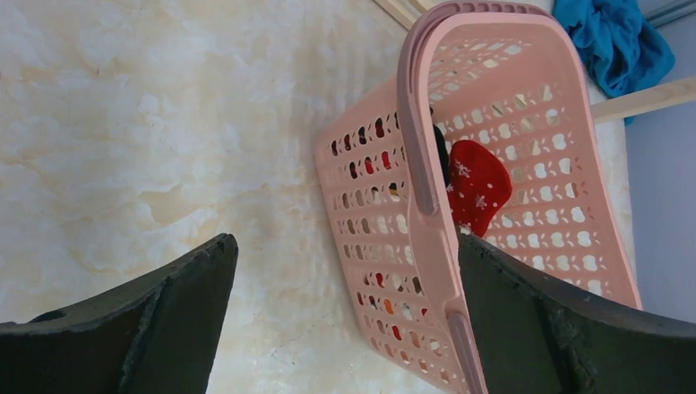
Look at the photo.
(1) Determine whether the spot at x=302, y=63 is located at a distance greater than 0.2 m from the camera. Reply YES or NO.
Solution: YES
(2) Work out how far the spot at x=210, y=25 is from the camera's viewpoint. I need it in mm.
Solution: 328 mm
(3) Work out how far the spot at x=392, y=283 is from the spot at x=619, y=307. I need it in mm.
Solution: 215 mm
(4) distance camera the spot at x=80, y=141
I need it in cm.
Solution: 26.9 cm
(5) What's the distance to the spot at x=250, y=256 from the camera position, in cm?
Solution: 32.5 cm
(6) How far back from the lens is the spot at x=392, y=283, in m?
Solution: 0.290 m
